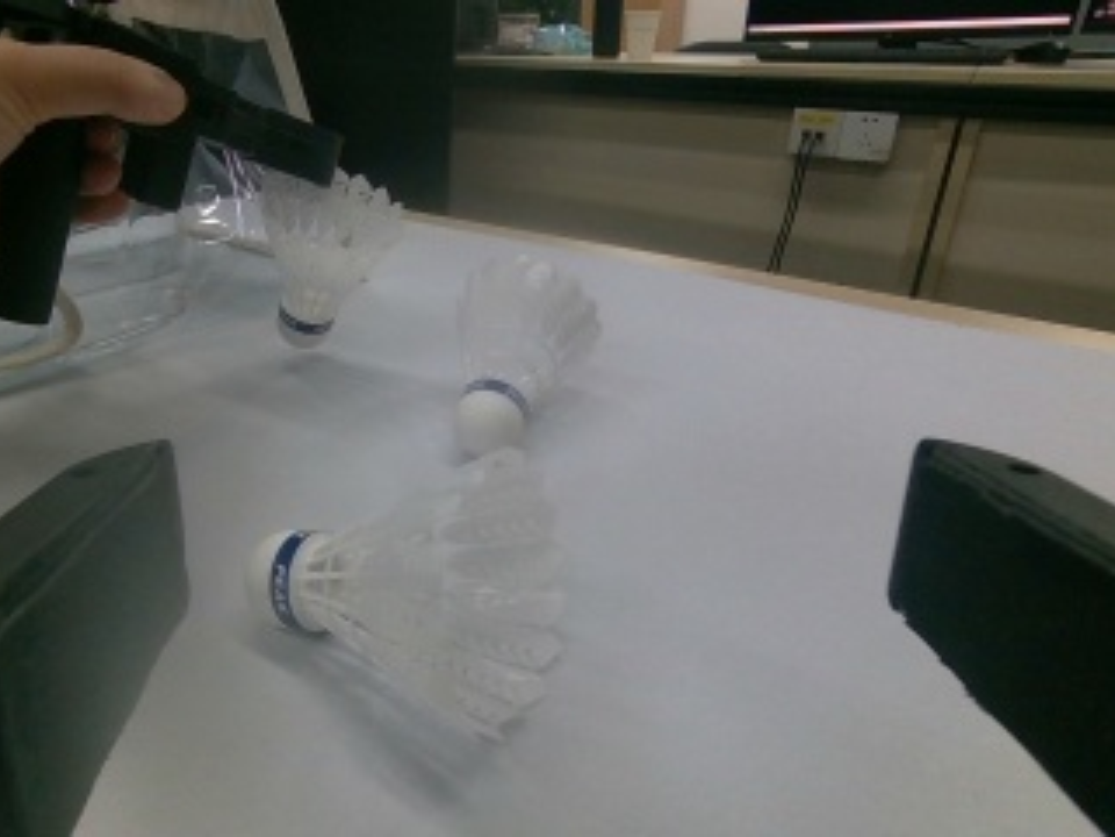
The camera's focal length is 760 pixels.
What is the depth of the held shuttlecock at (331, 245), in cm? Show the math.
Physical size ~ 6.5 cm
Opposite edges: (331, 183), (331, 326)
Size in the image = 326 - 183 = 143 px
Distance from the camera = focal length * physical size / size in the image = 760 * 6.5 / 143 = 34.5 cm
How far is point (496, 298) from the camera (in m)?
0.30
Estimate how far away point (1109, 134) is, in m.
1.16
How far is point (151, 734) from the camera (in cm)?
17.2
